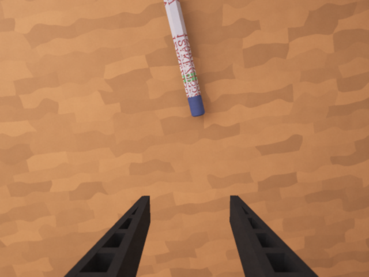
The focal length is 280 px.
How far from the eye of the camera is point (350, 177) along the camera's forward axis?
228 millimetres

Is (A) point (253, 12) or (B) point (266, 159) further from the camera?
(B) point (266, 159)

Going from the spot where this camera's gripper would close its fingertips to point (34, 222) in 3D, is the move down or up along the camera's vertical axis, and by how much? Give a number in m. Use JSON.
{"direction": "down", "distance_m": 0.031}

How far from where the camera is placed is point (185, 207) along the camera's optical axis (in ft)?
0.764

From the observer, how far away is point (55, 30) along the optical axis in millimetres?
199

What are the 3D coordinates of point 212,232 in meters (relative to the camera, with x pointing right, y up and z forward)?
(0.024, -0.080, 0.239)

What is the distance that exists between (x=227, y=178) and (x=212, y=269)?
85 mm

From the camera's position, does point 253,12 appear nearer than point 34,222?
Yes

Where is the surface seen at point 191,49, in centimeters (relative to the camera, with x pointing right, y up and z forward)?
(0.5, 6.5, 20.4)

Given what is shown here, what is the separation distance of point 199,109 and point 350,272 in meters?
0.201

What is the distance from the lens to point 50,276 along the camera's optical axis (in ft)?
0.810

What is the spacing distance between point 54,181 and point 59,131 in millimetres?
42

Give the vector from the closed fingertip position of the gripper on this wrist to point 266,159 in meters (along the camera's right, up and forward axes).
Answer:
(0.063, 0.023, 0.068)

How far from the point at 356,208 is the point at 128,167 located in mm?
193

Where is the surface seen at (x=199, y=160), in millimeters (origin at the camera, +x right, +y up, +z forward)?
(12, -18, 223)

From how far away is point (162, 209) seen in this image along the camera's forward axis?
233 millimetres

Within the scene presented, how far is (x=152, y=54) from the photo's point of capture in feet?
0.670

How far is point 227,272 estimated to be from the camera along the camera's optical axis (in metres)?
0.248

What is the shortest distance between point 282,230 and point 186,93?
14.2 cm

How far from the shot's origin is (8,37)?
20.0 centimetres

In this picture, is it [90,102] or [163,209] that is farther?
[163,209]

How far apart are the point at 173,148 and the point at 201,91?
50 millimetres

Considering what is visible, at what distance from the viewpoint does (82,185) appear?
227 mm

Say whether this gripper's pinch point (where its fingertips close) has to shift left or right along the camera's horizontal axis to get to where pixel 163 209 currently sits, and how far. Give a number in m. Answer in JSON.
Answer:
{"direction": "left", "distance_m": 0.021}

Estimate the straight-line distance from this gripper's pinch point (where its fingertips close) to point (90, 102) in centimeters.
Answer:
11.4
